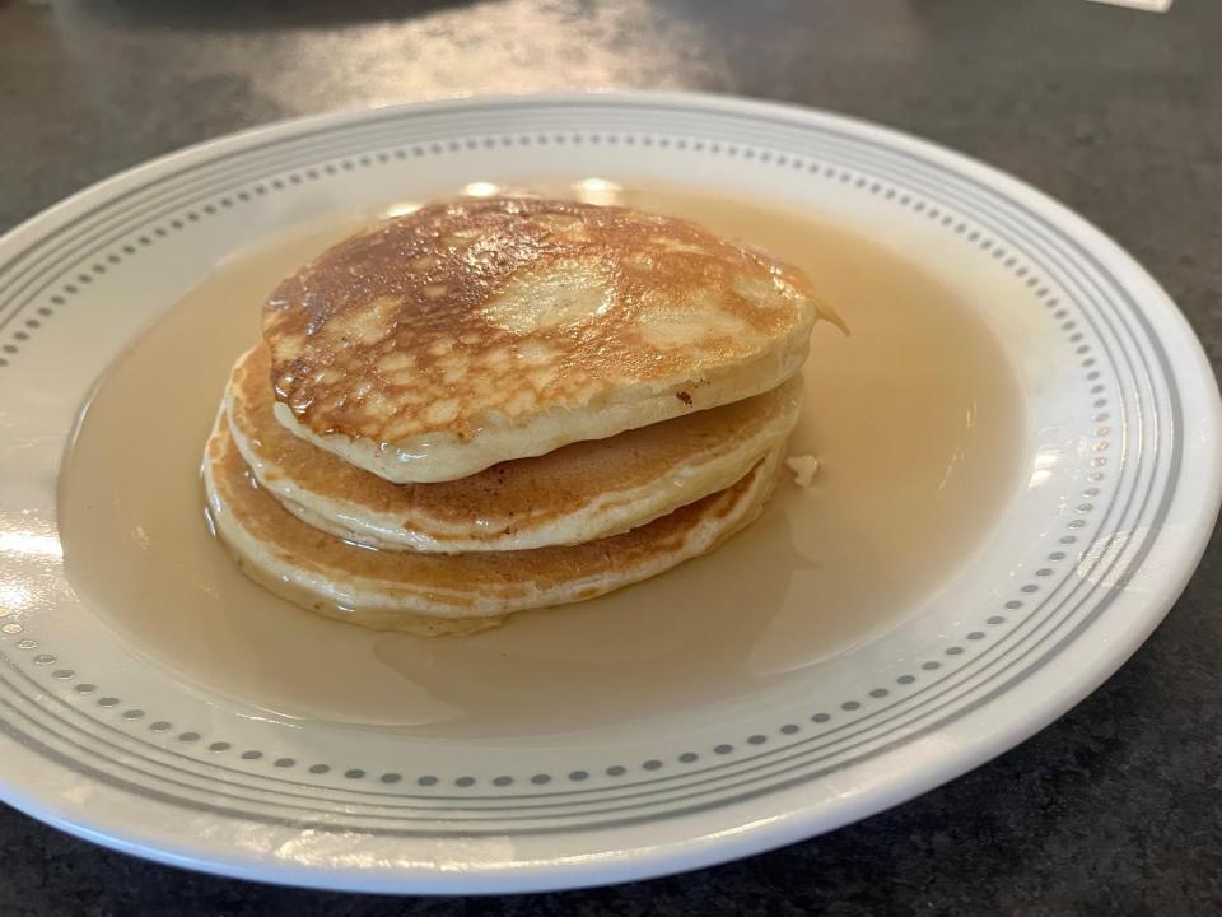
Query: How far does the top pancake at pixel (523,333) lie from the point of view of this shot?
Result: Around 31.0 centimetres
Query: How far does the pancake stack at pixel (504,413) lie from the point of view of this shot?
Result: Around 29.2 centimetres
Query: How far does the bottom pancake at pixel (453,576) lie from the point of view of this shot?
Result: Around 30.5 centimetres
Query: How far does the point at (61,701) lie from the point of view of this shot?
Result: Around 27.1 centimetres
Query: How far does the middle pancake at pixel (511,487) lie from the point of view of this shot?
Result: Around 30.6 centimetres
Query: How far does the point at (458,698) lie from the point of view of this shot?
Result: Around 28.7 centimetres
